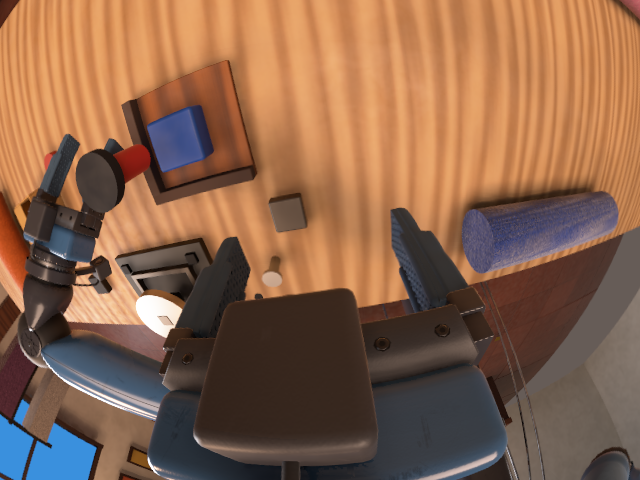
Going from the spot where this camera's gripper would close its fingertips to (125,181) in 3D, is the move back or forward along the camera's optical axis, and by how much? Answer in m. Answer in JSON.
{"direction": "forward", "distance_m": 0.039}

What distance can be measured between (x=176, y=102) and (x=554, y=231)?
696mm

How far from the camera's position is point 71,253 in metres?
0.164

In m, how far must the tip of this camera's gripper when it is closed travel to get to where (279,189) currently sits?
0.275

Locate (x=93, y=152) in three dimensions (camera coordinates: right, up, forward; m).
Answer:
(-0.195, 0.075, 0.149)

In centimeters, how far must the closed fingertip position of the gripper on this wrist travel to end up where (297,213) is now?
26.0

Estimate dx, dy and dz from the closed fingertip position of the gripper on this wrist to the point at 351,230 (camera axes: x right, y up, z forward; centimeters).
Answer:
(6.0, 1.8, 30.0)

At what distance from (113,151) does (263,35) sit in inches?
10.07

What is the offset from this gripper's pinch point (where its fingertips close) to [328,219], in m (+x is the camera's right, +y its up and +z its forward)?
(0.018, 0.037, 0.287)

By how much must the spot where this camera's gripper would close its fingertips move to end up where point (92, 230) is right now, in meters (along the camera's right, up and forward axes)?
(-0.240, 0.011, 0.037)

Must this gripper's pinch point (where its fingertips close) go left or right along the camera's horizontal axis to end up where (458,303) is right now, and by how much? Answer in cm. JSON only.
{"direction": "right", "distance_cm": 5.1}

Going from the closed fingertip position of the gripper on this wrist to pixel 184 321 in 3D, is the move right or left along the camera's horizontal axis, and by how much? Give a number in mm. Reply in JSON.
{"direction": "left", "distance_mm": 56}

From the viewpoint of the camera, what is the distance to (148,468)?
2.969 metres

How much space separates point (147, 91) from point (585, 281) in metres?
3.779

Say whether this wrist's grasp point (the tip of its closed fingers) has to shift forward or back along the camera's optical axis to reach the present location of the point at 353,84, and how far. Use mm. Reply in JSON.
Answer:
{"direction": "forward", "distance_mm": 165}

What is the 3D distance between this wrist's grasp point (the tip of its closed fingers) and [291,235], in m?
0.307

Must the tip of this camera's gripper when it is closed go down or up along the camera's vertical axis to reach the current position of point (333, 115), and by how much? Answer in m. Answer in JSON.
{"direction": "up", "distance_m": 0.187}

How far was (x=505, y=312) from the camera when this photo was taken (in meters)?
1.858

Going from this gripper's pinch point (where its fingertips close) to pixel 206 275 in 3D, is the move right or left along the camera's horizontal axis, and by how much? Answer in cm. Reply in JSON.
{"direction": "left", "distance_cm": 5.6}

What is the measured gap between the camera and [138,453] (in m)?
2.947
